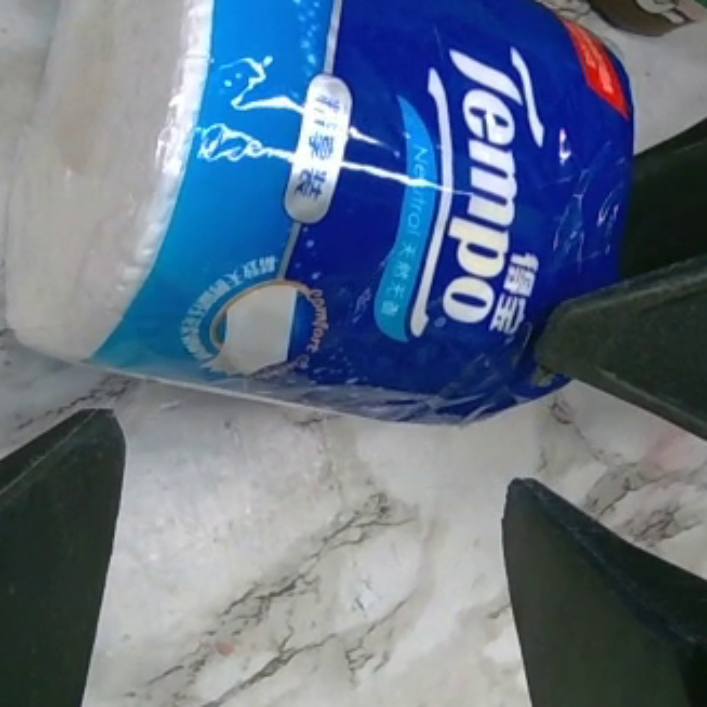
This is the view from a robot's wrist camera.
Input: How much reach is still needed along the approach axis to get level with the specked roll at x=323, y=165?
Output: approx. 39 mm
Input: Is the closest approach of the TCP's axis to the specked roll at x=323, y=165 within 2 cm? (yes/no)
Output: no
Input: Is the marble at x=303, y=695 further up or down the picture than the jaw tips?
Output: down
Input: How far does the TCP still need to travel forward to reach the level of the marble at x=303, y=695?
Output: approx. 14 mm
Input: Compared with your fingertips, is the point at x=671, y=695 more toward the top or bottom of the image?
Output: bottom
